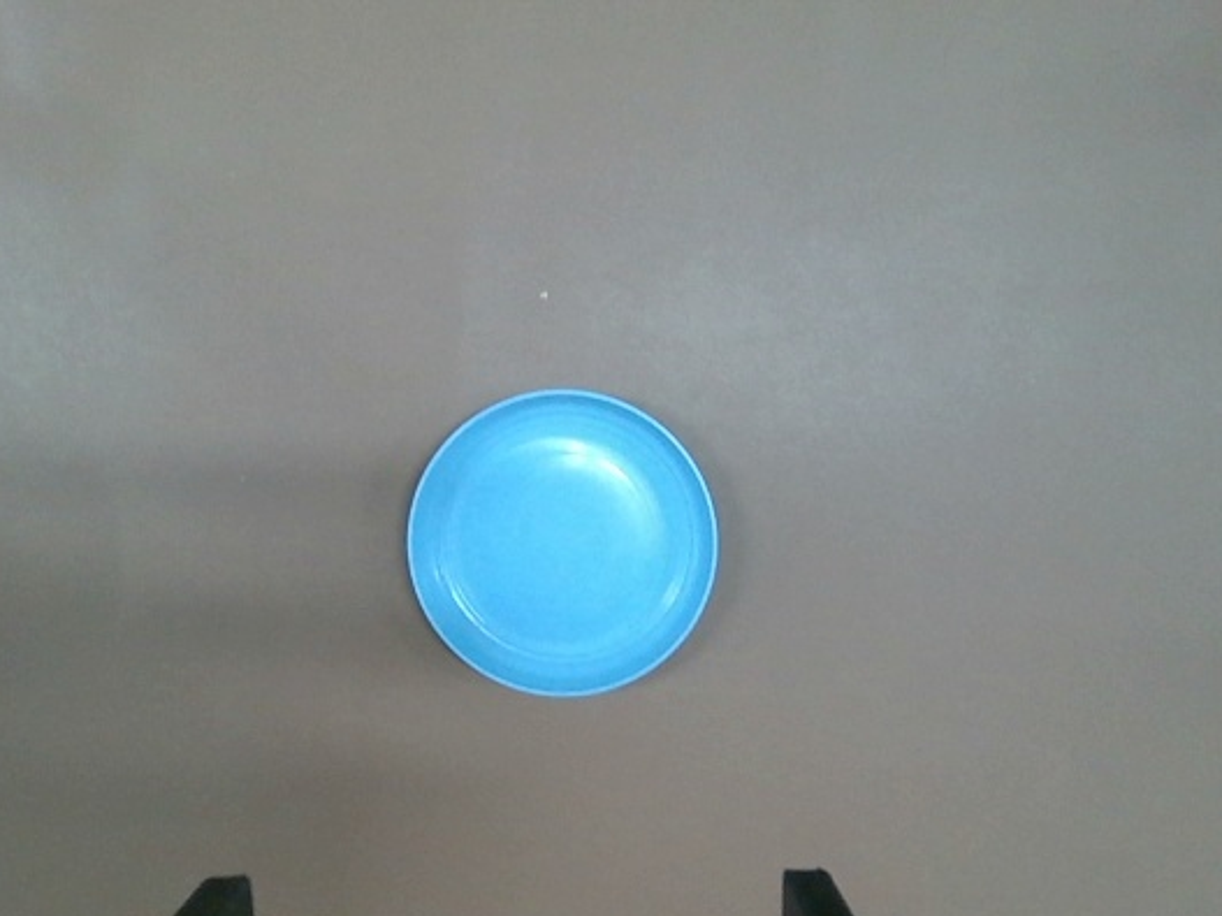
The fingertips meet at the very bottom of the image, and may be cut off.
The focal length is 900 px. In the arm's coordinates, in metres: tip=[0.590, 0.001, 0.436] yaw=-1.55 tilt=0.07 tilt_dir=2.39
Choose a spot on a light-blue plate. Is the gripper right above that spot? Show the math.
Light-blue plate: pixel (559, 520)
Spot straight below the gripper: (588, 542)
Offset right in the image ≈ -0.019 m
Offset up in the image ≈ 0.014 m
Image right, in the arm's axes = (cos(yaw), sin(yaw)) = (cos(-1.55), sin(-1.55)) = (0.021, -1.000)
Image up, in the arm's axes = (-sin(yaw), cos(yaw)) = (1.000, 0.021)
Move = offset right · image right + offset up · image up = -0.019 · (0.021, -1.000) + 0.014 · (1.000, 0.021) = (0.014, 0.019) m
New position = tip + move = (0.590, 0.001) + (0.014, 0.019) = (0.604, 0.020) m
Length of the move = √(0.014² + 0.019²) = 0.024 m
Lined up (within 0.02 m)? 0.024 ≥ 0.02, so no
